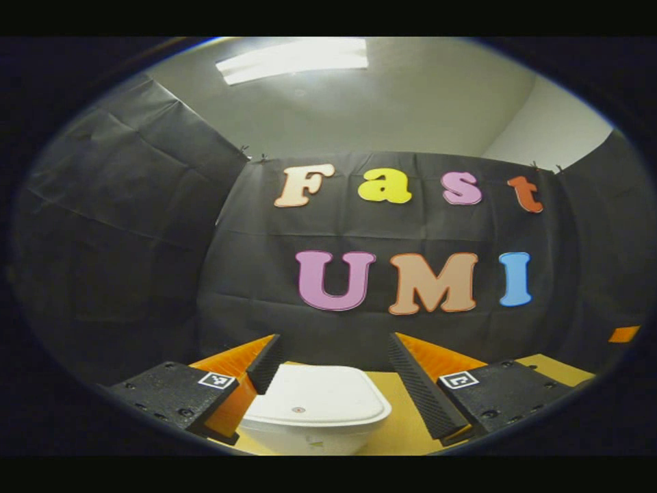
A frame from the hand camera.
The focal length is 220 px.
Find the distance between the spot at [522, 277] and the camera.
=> 635 mm
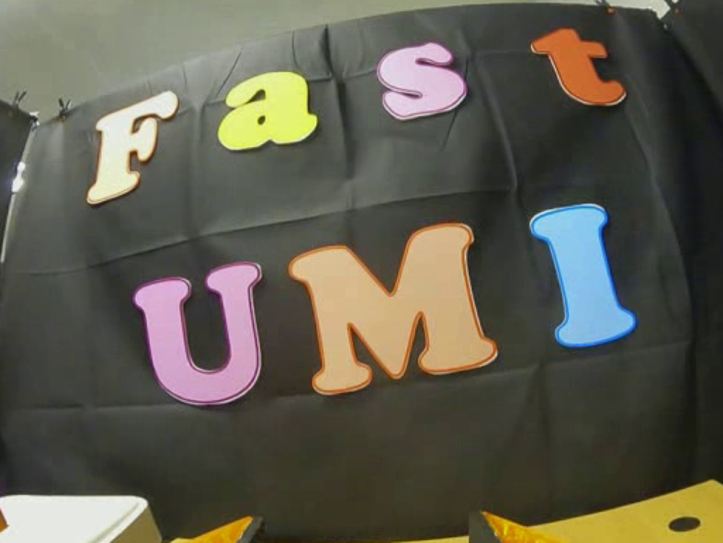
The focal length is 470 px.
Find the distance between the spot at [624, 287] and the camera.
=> 958 mm
